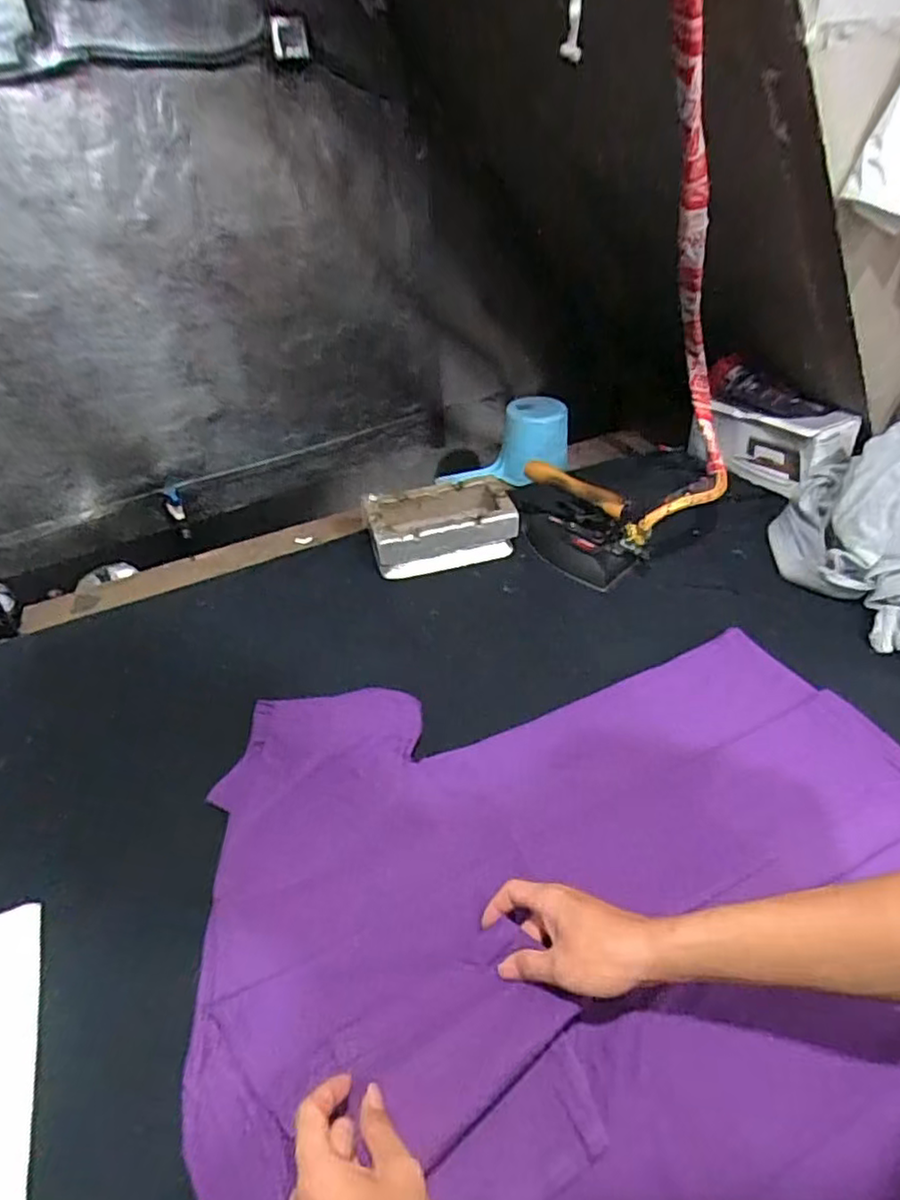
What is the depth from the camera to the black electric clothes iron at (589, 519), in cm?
99.3
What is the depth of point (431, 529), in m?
0.982
